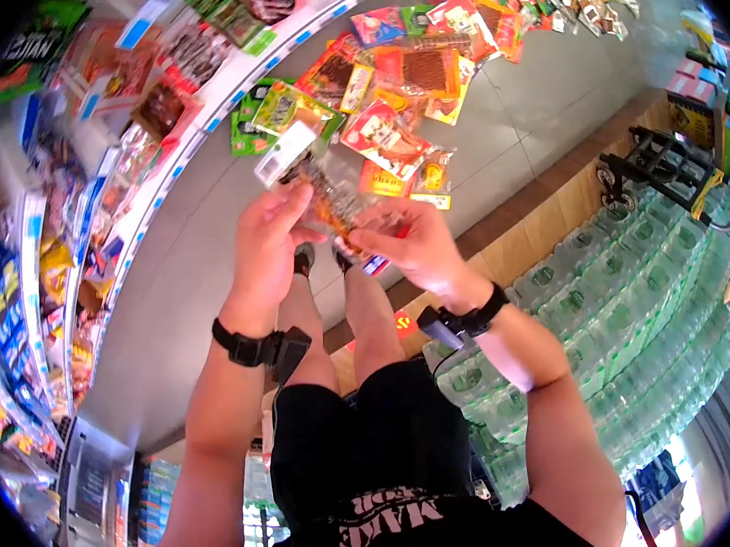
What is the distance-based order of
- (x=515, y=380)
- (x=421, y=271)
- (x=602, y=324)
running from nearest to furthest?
(x=421, y=271) < (x=515, y=380) < (x=602, y=324)

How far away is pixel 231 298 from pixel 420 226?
212mm

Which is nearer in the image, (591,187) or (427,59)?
(427,59)

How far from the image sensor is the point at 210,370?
0.269 meters

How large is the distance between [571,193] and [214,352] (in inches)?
50.45

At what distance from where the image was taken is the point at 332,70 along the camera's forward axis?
0.690 m

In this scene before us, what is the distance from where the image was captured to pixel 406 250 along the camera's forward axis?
0.933ft

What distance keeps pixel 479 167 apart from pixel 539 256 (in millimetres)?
492

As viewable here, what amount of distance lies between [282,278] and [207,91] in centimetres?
69.7

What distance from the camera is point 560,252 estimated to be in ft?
3.374

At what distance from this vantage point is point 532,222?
0.961 metres

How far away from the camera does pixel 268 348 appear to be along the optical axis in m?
0.293

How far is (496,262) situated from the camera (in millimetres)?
1044

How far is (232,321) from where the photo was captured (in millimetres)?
271

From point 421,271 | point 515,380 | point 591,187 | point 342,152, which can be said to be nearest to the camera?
point 421,271

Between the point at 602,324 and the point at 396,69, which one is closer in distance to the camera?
the point at 396,69

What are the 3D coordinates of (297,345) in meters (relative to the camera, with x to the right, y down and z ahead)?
(-0.076, 0.081, 0.298)

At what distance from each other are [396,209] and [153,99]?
2.598 ft

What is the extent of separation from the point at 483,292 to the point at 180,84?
2.740 ft

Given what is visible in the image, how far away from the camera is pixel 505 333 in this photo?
1.015 ft

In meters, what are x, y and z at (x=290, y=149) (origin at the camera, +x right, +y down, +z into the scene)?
(-0.075, -0.123, 0.253)

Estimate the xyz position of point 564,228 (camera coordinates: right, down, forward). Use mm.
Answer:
(896, -198, 1017)
